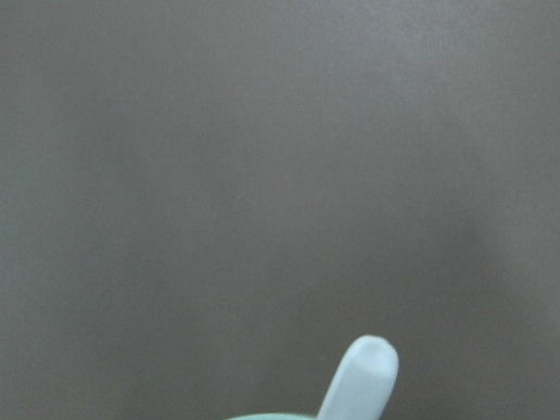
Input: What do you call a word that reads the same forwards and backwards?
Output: It is called a palindrome.
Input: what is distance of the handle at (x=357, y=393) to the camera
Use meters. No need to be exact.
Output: 0.16
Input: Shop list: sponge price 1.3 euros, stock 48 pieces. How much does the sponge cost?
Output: 1.3 euros
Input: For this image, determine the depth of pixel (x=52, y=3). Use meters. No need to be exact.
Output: 0.29
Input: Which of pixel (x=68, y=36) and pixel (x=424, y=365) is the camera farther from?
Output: pixel (x=68, y=36)
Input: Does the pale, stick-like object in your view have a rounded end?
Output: Yes, it does.
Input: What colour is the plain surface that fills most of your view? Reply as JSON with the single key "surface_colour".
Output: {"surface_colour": "grey"}
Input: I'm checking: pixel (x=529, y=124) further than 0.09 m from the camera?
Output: yes
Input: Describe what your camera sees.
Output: Most of the view is a plain, dark grey surface with nothing on it. At the bottom edge, a white, round-ended piece that looks like a handle sticks up at a slant, next to the curved edge of something pale green.
